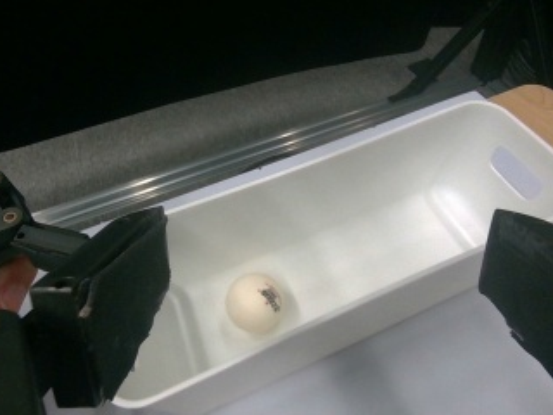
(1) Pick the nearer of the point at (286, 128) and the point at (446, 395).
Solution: The point at (446, 395).
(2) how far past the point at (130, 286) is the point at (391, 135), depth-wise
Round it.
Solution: 17 centimeters.
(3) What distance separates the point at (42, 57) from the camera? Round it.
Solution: 98 centimeters.
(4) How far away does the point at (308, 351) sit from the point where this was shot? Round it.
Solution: 22 centimeters.
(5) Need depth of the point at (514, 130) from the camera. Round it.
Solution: 24 centimeters.
